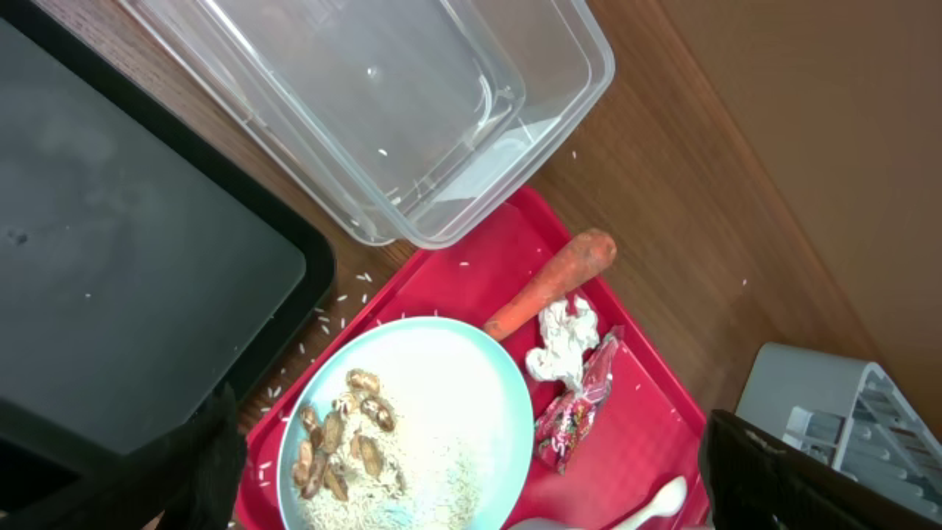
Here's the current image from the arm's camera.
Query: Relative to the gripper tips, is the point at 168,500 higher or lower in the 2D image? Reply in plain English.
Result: In the 2D image, the point at 168,500 appears lower than the gripper tips.
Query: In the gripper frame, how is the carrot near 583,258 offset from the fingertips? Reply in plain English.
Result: In the end effector's own frame, reaching the carrot near 583,258 takes a move of 8.4 centimeters to the right, 8.1 centimeters down and 25.6 centimeters forward.
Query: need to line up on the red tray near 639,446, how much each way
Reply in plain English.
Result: The offset is 16.0 centimeters to the right and 28.1 centimeters down.
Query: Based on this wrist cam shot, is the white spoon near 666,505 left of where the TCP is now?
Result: no
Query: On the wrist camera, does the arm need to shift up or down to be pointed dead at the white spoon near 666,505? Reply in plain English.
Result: Down.
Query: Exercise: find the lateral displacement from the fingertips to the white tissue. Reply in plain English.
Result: For the white tissue: 7.4 centimeters to the right.
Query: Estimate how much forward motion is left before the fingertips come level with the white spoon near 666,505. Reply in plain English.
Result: The white spoon near 666,505: 23.6 centimeters.
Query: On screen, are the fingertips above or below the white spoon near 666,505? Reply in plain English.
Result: The fingertips appear above the white spoon near 666,505 in the 2D image.
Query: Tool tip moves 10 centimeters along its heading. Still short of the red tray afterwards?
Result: yes
